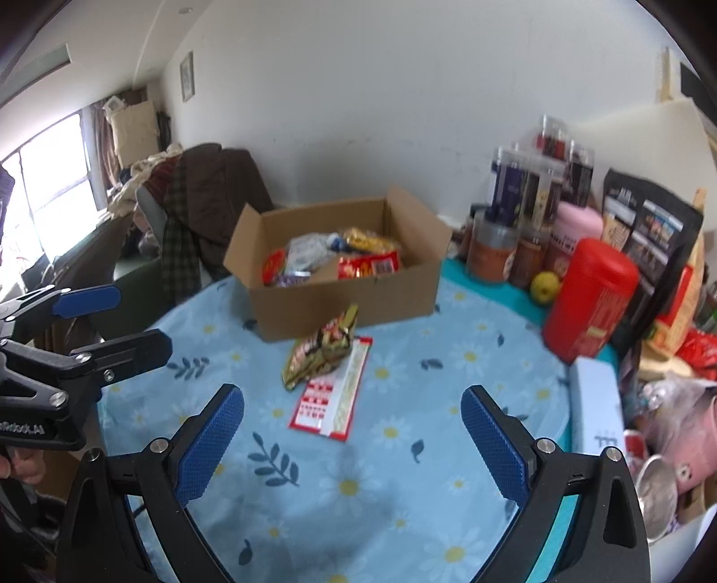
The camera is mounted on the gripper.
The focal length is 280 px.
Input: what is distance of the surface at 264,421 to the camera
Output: 0.252 m
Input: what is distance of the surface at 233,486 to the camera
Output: 0.195 m
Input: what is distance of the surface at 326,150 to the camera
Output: 0.801 m
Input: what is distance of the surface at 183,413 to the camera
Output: 0.251 m
